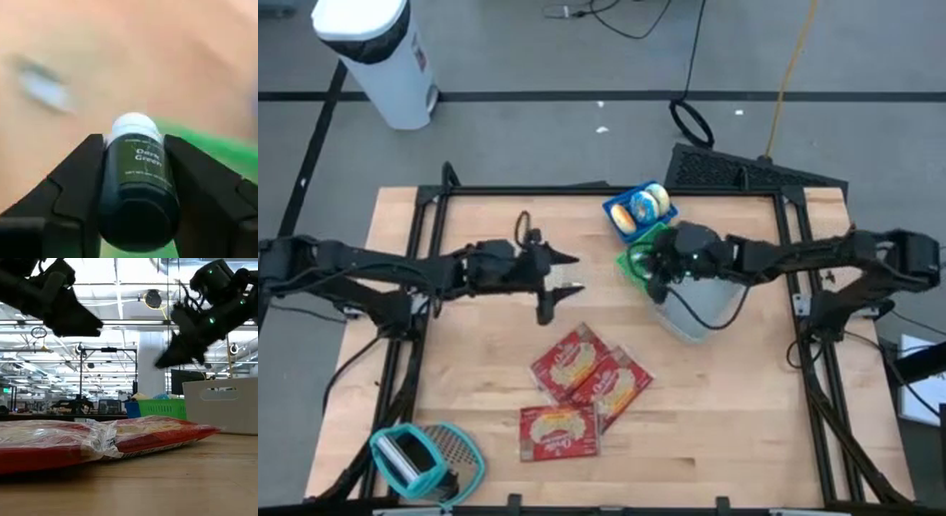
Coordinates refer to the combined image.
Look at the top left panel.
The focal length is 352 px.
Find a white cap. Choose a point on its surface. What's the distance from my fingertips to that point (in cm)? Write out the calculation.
Where the fingertips would meet: at (130, 149), depth ≈ 10.9 cm
White cap: at (135, 125), depth ≈ 10.4 cm
Forward = object depth - fingertip depth = 10.4 - 10.9 = -0.5 cm
Right of the fingertips ≈ 0.1 cm
Down from the fingertips ≈ -0.8 cm
Distance = √(forward² + right² + down²) = √((-0.5)² + 0.1² + (-0.8)²) = 0.9 cm
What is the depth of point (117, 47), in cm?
30.7
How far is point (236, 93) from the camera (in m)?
0.263
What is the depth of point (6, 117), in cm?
27.7
